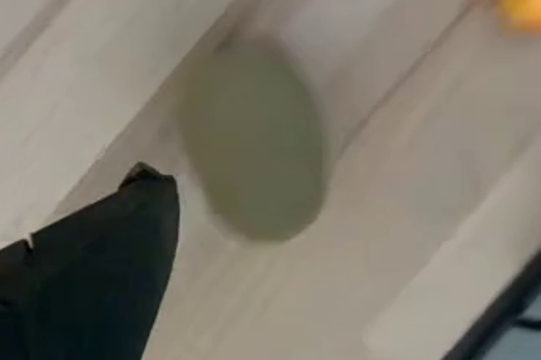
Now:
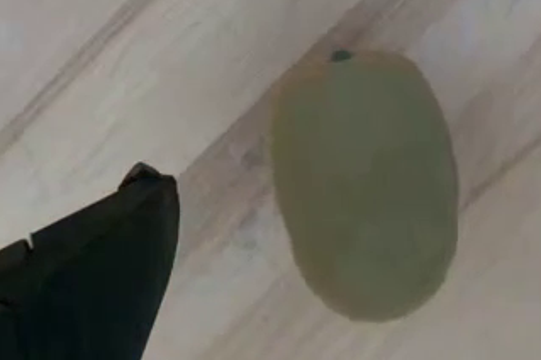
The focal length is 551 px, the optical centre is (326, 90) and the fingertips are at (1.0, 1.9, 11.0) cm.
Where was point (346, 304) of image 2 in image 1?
[254, 233]
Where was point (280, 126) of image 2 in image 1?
[186, 108]
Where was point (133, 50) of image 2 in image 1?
[51, 50]
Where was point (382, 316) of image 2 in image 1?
[281, 238]
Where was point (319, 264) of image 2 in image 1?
[230, 208]
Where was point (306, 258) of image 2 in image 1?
[220, 207]
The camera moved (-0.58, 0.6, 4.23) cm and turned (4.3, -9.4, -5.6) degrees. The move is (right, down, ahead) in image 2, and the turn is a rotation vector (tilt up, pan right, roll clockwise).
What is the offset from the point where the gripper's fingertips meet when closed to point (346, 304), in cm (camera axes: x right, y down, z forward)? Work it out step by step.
Match in image 1: (254, 233)
Lens distortion: small
Corrected for the turn = (254, 233) rotated by (-4.3, 9.4, 5.6) degrees = (328, 273)
Disparity in y = 273 - 304 = -31 px
Pixels from centre = 273 - 90 = 183 px
Depth = (focal length · move down - pixels from centre · move ahead) / disparity = (551 · 0.6 - 183 · 4.23) / (-31) = (330.6 - 774.09) / (-31) = -443.49 / (-31) = 14.3 cm
Right of the camera = (x - centre x) · depth / focal length = (346 - 326) · 14.3 / 551 = 0.5 cm
Down from the camera = (y - centre y) · depth / focal length = (304 - 90) · 14.3 / 551 = 5.6 cm
From the fingertips = (right, down, depth) - fingertips = (0.5, 5.6, 14.3) - (1.0, 1.9, 11.0) = (-0.5, 3.7, 3.3) cm
Is that point where the fingertips would close? no
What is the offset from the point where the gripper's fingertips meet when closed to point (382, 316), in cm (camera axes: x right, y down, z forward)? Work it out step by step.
Match in image 1: (281, 238)
Lens distortion: small
Corrected for the turn = (281, 238) rotated by (-4.3, 9.4, 5.6) degrees = (355, 282)
Disparity in y = 282 - 316 = -34 px
Pixels from centre = 282 - 90 = 192 px
Depth = (focal length · move down - pixels from centre · move ahead) / disparity = (551 · 0.6 - 192 · 4.23) / (-34) = (330.6 - 812.16) / (-34) = -481.56 / (-34) = 14.2 cm
Right of the camera = (x - centre x) · depth / focal length = (382 - 326) · 14.2 / 551 = 1.4 cm
Down from the camera = (y - centre y) · depth / focal length = (316 - 90) · 14.2 / 551 = 5.8 cm
From the fingertips = (right, down, depth) - fingertips = (1.4, 5.8, 14.2) - (1.0, 1.9, 11.0) = (0.4, 3.9, 3.2) cm
Is that point where the fingertips would close? no
